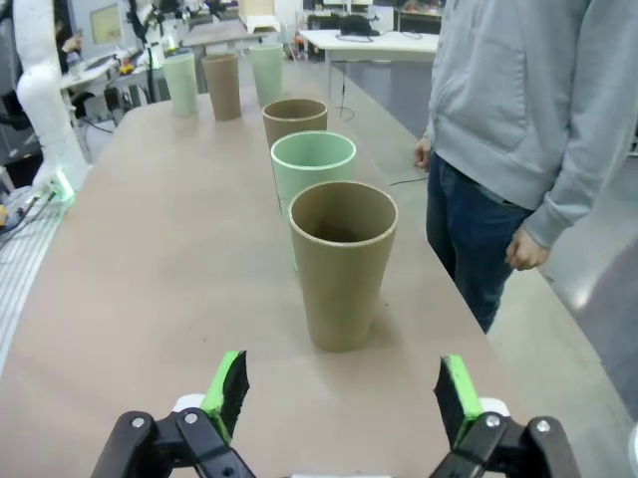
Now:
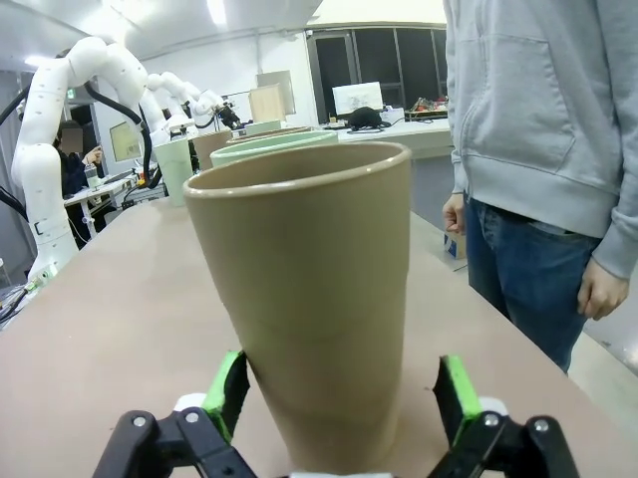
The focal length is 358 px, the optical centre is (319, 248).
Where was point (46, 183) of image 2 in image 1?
[47, 101]
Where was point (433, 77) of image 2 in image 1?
out of view
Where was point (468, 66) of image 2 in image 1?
[454, 45]
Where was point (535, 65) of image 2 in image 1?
[509, 68]
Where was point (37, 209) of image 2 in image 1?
[40, 125]
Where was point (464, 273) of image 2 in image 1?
[428, 184]
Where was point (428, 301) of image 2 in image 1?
hidden
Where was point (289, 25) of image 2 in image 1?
out of view
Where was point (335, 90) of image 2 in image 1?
out of view
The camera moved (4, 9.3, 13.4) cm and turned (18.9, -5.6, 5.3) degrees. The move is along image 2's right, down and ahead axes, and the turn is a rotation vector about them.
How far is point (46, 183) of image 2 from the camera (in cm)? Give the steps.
In image 1: (47, 101)
Lens distortion: too large to triangulate
Estimated depth ≈ 71.5 cm
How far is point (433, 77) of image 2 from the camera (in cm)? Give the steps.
In image 1: out of view, so can't triangulate
Estimated depth ≈ 629.3 cm
